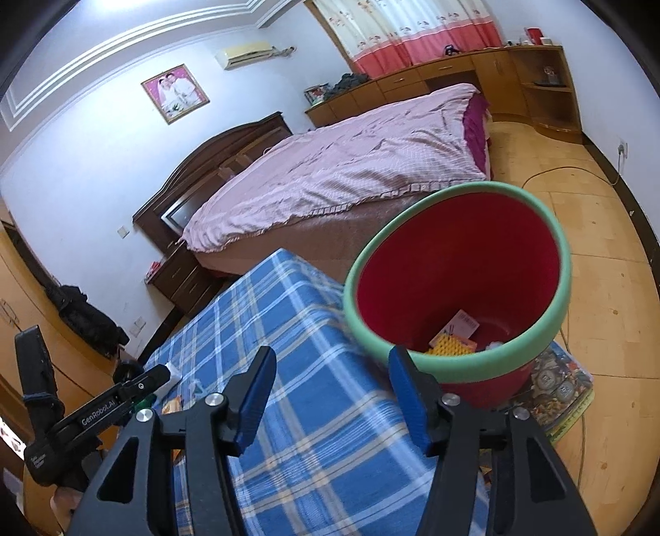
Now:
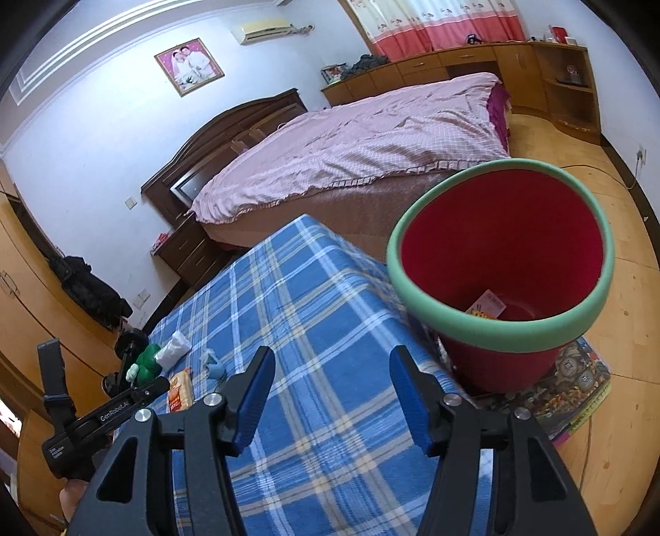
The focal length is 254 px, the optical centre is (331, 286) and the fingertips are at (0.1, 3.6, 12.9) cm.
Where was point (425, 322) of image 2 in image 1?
[376, 358]
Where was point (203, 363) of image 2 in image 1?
[191, 392]
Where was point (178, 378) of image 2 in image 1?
[170, 405]
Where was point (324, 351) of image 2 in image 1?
[289, 382]
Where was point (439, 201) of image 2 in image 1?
[405, 229]
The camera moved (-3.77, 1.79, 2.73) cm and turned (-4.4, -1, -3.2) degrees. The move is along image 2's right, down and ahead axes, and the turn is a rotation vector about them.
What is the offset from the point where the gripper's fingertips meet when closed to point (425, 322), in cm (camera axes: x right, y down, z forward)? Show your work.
Match in image 1: (376, 358)
Lens distortion: too large to triangulate
Estimated depth ≈ 18.3 cm
Right of the camera ≈ 7.2 cm
Down from the camera ≈ 2.7 cm
Offset = (right, down, depth) - fingertips = (7.2, 2.7, 18.3) - (0.1, 3.6, 12.9) = (7.1, -0.9, 5.4) cm
Between the fingers? no
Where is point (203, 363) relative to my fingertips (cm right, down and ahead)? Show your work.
Match in image 1: (191, 392)
Lens distortion: too large to triangulate
Estimated depth ≈ 31.0 cm
Right of the camera ≈ -17.8 cm
Down from the camera ≈ 10.8 cm
Offset = (right, down, depth) - fingertips = (-17.8, 10.8, 31.0) - (0.1, 3.6, 12.9) = (-17.9, 7.2, 18.1) cm
Between the fingers? no
